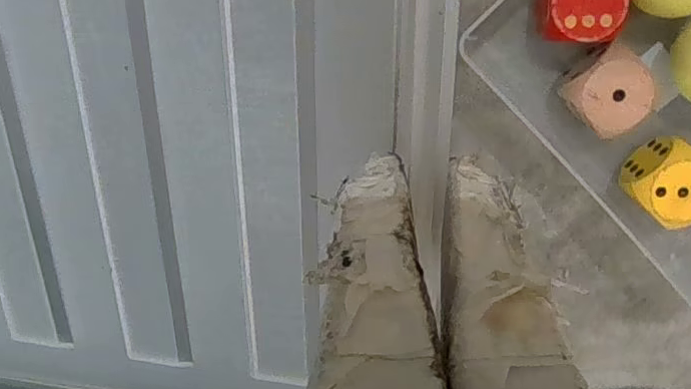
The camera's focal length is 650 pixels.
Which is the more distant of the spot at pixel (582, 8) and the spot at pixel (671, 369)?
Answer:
The spot at pixel (671, 369) lies farther out.
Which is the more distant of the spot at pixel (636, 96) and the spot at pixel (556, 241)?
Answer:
The spot at pixel (556, 241) lies farther out.
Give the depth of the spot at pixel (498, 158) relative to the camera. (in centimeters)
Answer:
Close to 47.4 cm.
